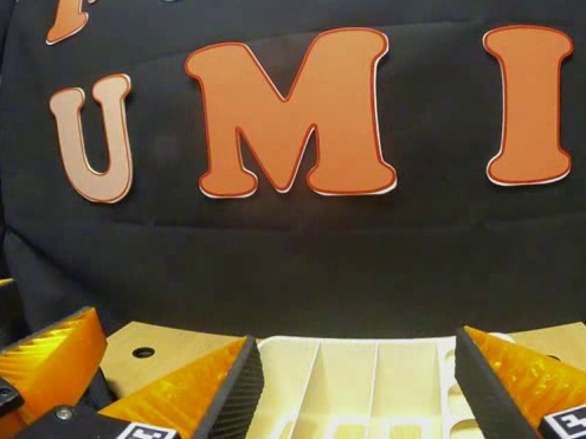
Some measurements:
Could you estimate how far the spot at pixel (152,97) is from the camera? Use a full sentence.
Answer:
The estimated depth of the spot at pixel (152,97) from the camera is 68.1 cm.
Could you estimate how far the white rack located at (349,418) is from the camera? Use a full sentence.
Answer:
The estimated depth of the white rack located at (349,418) from the camera is 50.2 cm.
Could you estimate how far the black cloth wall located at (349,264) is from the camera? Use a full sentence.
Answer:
The estimated depth of the black cloth wall located at (349,264) from the camera is 66.9 cm.
